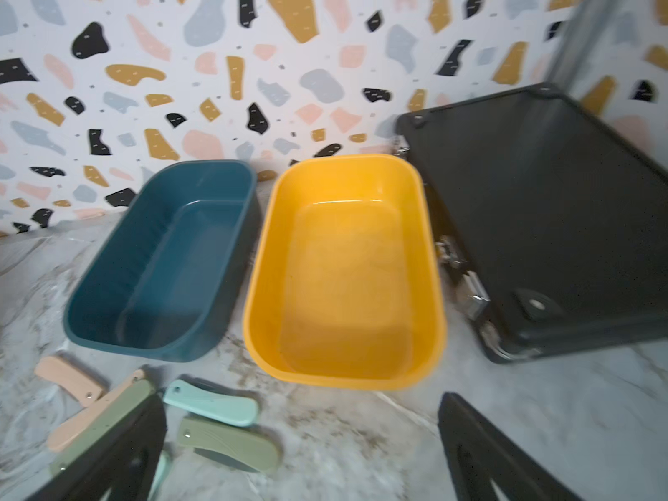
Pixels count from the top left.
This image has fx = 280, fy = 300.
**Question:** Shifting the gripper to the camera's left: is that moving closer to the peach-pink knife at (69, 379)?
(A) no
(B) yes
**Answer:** B

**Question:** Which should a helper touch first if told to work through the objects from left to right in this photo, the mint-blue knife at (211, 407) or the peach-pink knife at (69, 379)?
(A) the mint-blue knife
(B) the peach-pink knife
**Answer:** B

